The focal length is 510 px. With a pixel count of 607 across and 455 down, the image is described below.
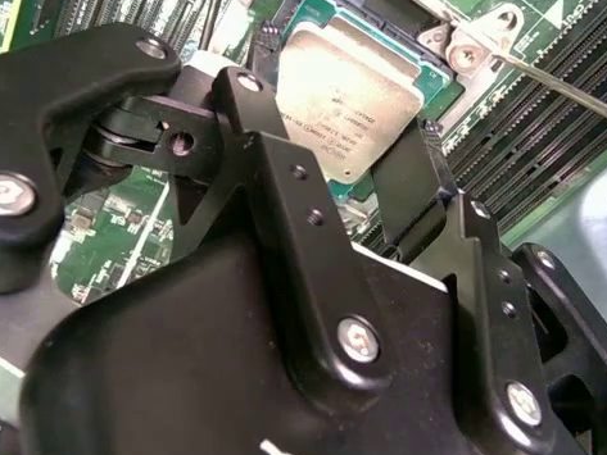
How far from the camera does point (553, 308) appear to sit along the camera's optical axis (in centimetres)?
11.4

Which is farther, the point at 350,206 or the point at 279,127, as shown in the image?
the point at 350,206

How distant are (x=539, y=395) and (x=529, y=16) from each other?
10.2 centimetres

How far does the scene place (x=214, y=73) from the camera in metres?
0.122

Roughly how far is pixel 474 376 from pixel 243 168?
5.2 cm

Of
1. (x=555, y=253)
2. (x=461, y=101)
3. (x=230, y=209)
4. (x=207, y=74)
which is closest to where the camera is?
(x=230, y=209)

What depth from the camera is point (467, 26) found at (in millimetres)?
133

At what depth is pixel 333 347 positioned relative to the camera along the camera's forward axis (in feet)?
0.210

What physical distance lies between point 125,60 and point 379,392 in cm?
7.5

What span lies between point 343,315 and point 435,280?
0.127 feet

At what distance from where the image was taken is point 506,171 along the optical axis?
0.545ft

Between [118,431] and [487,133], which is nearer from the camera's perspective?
[118,431]

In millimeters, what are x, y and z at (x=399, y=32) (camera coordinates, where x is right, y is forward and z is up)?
(27, 138, 54)

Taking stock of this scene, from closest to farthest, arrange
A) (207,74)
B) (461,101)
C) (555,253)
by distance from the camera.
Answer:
(207,74), (461,101), (555,253)

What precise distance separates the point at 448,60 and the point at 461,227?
52 mm

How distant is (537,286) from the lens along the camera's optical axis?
11.8 cm

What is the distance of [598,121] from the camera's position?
151 mm

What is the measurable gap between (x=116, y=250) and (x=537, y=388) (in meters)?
0.165

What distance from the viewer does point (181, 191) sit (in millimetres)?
112

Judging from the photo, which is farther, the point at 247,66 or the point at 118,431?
the point at 247,66

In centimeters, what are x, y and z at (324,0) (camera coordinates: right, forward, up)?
(0.5, 12.6, 5.7)

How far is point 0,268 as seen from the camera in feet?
0.198

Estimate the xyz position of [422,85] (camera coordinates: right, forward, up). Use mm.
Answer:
(35, 146, 41)
